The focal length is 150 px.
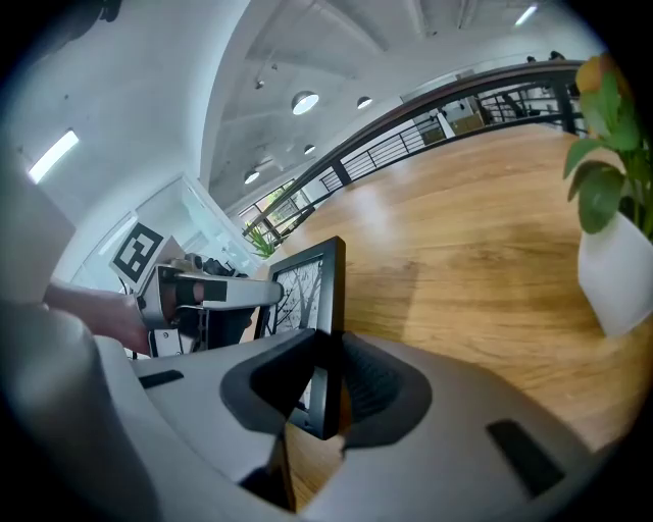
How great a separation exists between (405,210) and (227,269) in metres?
4.231

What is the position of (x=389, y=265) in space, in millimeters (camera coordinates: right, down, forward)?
(71, 12, 173)

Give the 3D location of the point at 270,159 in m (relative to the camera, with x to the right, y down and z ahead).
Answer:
(-1.887, -3.139, 4.384)

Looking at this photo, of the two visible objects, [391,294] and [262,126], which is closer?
[391,294]

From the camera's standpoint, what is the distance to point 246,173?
400.1cm

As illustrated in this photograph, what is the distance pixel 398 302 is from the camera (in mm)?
130

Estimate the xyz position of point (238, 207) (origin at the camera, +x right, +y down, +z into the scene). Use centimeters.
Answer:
(-280.5, -149.8, 427.0)

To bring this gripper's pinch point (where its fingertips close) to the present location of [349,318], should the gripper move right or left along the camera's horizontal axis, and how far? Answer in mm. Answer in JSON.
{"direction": "right", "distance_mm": 28}

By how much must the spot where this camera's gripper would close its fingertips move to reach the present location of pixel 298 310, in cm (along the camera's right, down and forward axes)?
(-1.9, -0.6, 2.2)

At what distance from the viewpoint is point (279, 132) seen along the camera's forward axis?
397.2 cm

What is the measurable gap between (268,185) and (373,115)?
427.9 cm

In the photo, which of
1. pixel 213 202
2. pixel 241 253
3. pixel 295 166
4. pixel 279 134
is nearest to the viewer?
pixel 213 202

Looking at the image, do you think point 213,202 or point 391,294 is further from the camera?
point 213,202

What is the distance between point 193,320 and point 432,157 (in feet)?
2.224

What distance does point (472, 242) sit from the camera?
0.399 ft

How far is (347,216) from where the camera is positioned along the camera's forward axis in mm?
392

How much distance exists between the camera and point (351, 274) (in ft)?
0.660

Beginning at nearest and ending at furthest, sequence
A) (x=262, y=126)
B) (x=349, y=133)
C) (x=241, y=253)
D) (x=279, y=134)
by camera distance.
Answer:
(x=241, y=253), (x=262, y=126), (x=279, y=134), (x=349, y=133)

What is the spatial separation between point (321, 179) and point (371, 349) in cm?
732.9

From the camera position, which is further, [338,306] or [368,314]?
[368,314]

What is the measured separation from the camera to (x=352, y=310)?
0.506 ft

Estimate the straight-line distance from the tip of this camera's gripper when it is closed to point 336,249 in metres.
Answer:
0.063

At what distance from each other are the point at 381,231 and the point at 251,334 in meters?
0.270

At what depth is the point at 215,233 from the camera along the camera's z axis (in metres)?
2.394

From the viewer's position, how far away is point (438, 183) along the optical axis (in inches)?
9.85

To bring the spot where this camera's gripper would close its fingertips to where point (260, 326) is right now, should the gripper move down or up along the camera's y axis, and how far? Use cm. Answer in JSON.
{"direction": "down", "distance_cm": 2.3}

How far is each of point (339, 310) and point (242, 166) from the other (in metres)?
5.345
